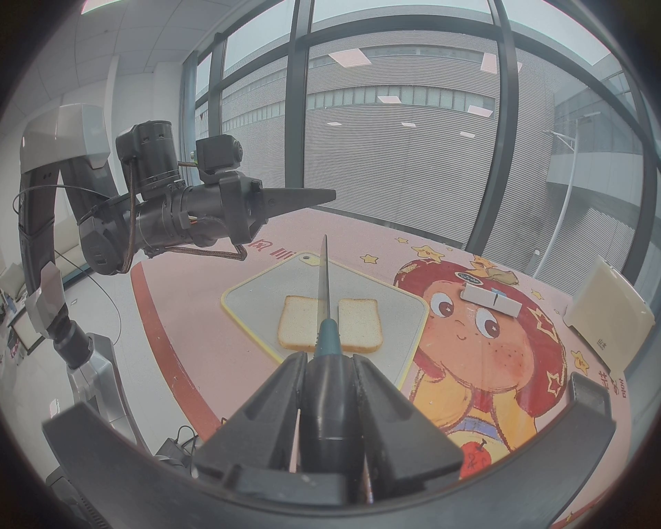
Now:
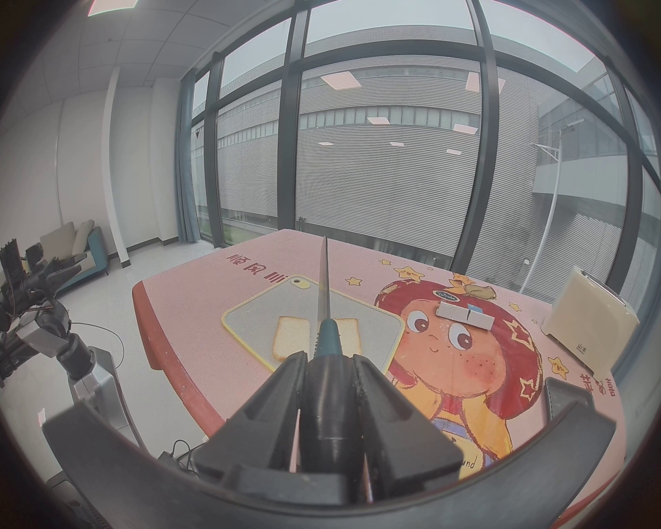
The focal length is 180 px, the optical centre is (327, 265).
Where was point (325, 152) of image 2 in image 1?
[334, 133]
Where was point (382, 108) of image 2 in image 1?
[393, 88]
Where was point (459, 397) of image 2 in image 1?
[489, 392]
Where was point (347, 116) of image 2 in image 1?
[356, 96]
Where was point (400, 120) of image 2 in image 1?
[412, 100]
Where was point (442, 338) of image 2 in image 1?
[469, 324]
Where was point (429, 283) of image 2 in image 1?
[450, 264]
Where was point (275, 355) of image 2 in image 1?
[280, 341]
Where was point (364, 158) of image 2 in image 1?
[375, 139]
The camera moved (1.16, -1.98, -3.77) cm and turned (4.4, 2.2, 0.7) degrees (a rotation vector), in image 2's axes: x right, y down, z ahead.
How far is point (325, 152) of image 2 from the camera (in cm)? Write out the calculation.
In image 1: (334, 133)
Lens distortion: too large to triangulate
Estimated depth ≈ 128.8 cm
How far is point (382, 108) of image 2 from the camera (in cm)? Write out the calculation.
In image 1: (393, 88)
Lens distortion: too large to triangulate
Estimated depth ≈ 95.9 cm
